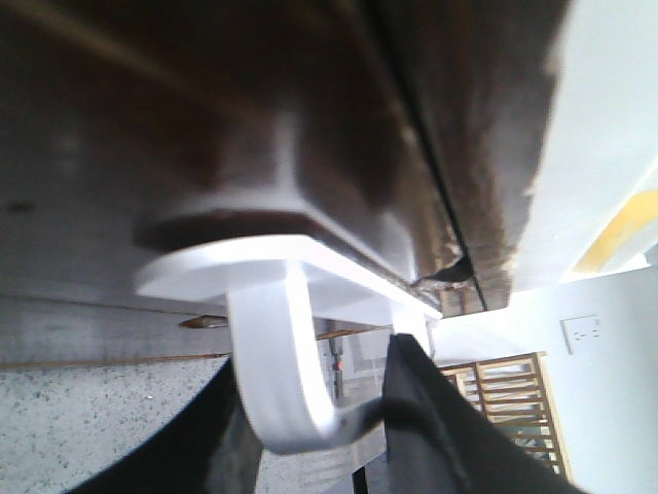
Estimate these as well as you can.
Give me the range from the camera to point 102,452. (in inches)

10.4 inches

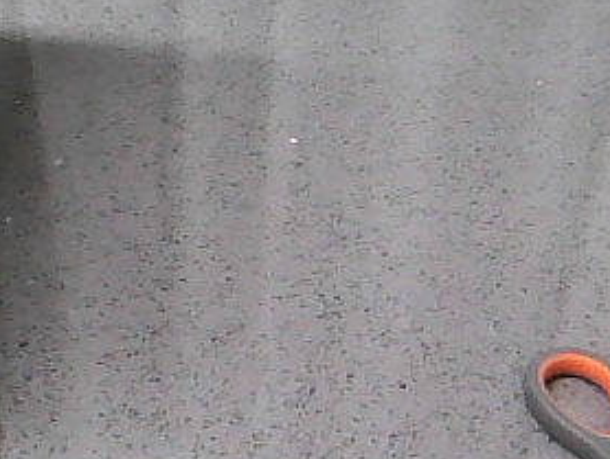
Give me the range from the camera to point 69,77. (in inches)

23.2 inches

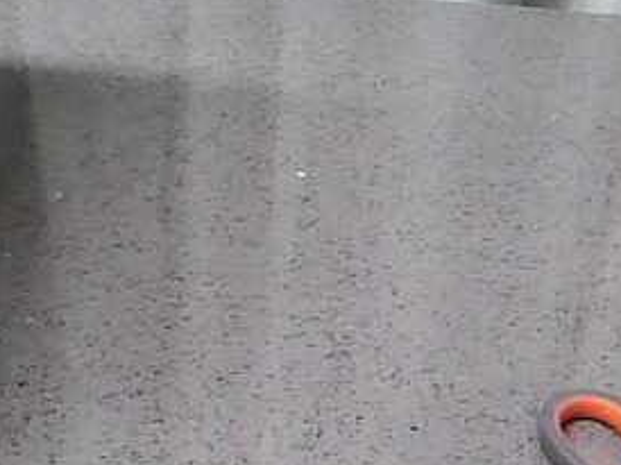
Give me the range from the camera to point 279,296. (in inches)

18.5 inches

